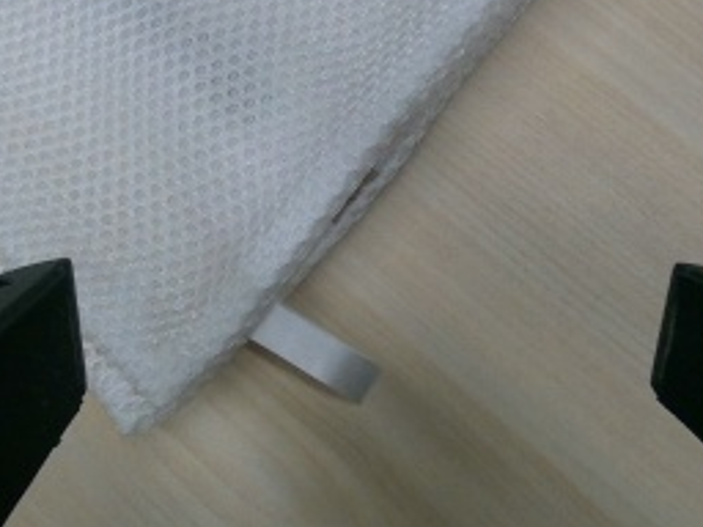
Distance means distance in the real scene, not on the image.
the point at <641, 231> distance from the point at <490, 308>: 4.0 centimetres
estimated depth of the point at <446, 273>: 14.4 centimetres
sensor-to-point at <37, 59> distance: 15.0 centimetres
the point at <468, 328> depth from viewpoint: 14.3 centimetres
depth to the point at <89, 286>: 14.4 centimetres
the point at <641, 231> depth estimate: 14.4 centimetres
